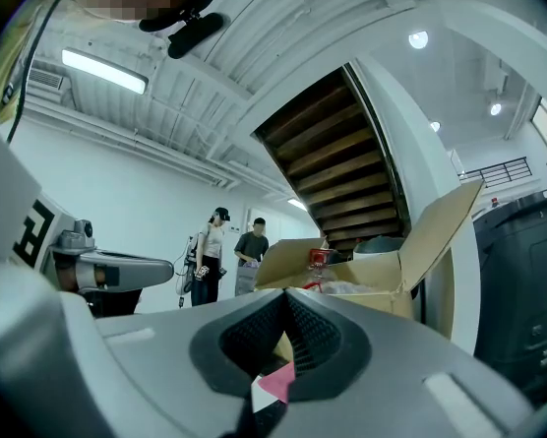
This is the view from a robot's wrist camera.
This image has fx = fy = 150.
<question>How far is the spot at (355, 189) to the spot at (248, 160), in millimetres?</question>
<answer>Around 1786 millimetres, point to point.</answer>
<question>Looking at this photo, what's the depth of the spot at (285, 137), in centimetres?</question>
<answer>173.7 centimetres, roughly.</answer>
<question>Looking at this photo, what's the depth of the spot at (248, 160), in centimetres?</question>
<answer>Estimated at 247.8 centimetres.</answer>
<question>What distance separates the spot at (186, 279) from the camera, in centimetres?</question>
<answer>165.0 centimetres or so.</answer>
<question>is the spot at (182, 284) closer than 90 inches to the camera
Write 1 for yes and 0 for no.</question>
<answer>1</answer>
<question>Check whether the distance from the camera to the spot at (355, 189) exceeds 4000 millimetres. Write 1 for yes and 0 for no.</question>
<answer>0</answer>
